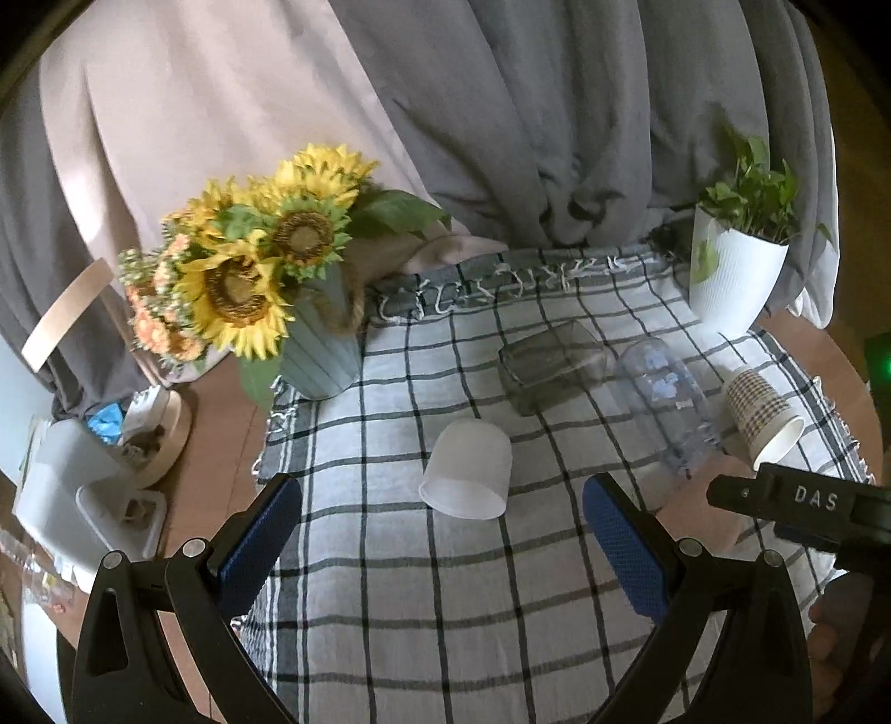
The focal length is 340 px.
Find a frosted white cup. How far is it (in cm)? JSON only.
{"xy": [468, 468], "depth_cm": 23.7}
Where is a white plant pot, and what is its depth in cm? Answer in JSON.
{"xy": [728, 295], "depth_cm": 30.8}
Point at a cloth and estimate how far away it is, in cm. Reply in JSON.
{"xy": [391, 609], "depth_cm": 22.6}
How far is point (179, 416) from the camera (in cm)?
39.8
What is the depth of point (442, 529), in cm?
26.9
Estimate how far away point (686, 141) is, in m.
0.308
